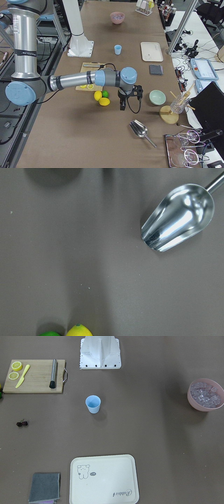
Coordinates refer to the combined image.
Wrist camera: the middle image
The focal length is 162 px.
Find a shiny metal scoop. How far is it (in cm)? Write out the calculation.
Position in the image: (179, 216)
Edge pixels: (174, 189), (198, 232)
Apparent size = sqrt((198 - 174)**2 + (232 - 189)**2) = 49 px
Real size ~ 10.1 cm
Depth = focal length * real size / apparent size = 162 * 10.1 / 49 = 33.4 cm
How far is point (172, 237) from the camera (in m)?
0.332
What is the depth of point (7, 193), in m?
0.365
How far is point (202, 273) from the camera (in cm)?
35.4
